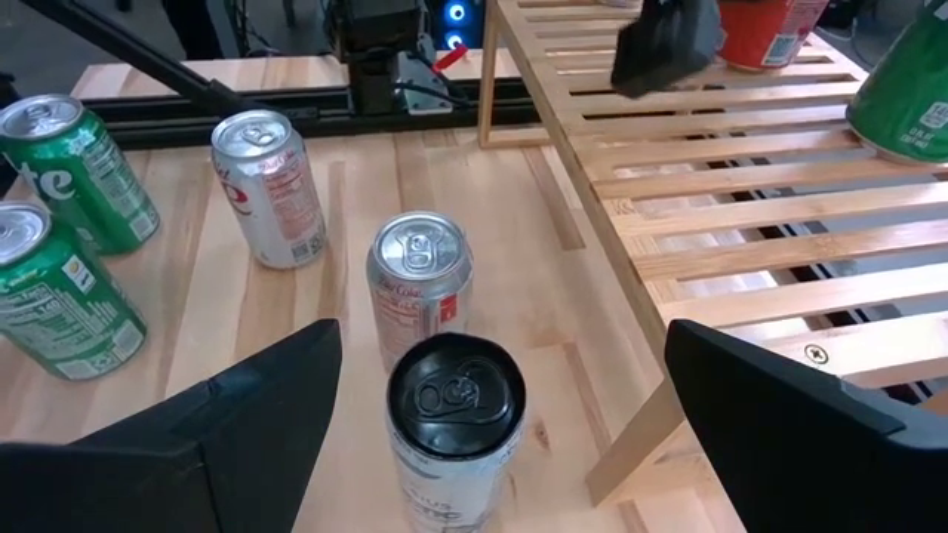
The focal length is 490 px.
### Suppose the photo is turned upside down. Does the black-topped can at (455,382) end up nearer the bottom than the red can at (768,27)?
no

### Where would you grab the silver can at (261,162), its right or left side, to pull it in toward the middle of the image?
right

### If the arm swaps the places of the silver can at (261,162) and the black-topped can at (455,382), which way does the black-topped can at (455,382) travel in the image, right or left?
left

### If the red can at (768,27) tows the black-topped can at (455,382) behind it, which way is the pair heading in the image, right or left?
right

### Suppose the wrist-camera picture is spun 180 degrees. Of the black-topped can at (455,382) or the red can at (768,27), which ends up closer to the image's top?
the black-topped can

